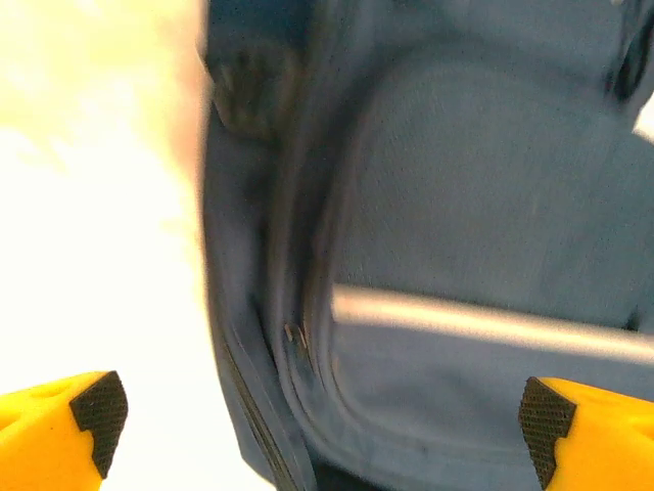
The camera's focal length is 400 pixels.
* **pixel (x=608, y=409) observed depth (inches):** 3
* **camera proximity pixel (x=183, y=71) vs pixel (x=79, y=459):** pixel (x=79, y=459)
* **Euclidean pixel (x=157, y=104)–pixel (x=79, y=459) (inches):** 7
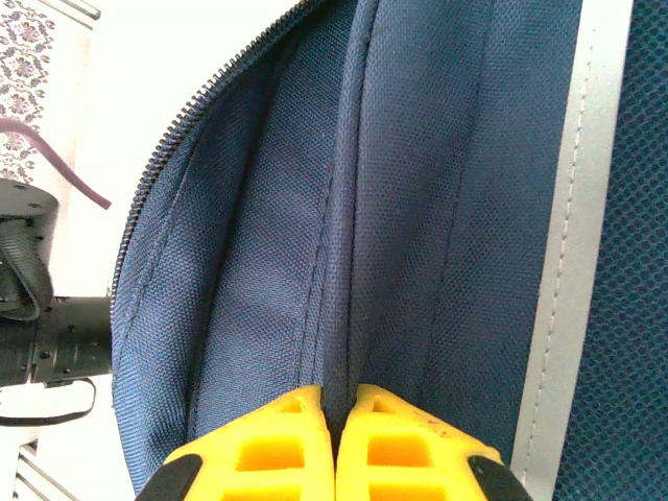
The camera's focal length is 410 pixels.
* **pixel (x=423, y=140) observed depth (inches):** 4
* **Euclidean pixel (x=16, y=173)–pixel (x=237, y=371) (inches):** 29
